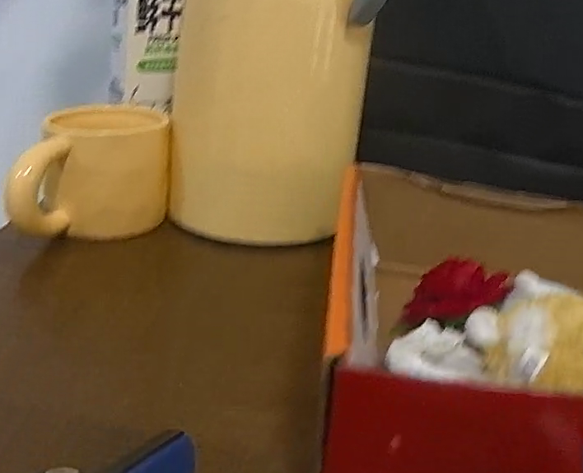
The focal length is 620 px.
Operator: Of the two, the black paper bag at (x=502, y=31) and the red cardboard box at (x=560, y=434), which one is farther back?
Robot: Probably the black paper bag.
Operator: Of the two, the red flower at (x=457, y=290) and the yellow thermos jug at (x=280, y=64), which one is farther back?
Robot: Probably the yellow thermos jug.
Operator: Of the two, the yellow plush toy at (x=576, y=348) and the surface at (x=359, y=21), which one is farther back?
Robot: Probably the surface at (x=359, y=21).
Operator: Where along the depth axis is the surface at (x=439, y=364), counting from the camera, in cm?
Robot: 23.7 cm or so.
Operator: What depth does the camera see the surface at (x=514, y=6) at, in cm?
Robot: Depth: 47.7 cm.
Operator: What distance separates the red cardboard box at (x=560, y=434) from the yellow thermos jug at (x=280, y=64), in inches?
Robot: roughly 11.3 in
